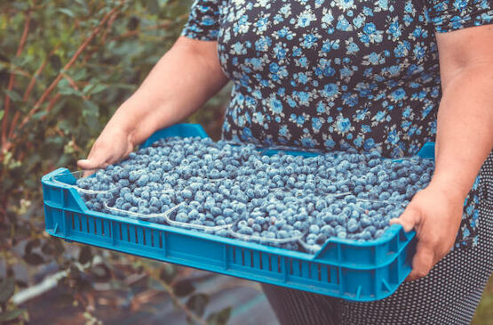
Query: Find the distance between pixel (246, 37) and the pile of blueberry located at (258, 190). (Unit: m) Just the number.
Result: 0.33
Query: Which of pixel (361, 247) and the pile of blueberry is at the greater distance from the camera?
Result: pile of blueberry
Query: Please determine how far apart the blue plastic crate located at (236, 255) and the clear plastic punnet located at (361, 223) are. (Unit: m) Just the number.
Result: 0.19
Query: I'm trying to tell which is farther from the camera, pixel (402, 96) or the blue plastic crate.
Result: pixel (402, 96)
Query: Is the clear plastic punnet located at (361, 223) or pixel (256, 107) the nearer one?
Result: clear plastic punnet located at (361, 223)
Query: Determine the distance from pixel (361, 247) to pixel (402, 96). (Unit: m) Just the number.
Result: 0.44
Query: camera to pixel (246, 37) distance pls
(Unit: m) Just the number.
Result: 1.64
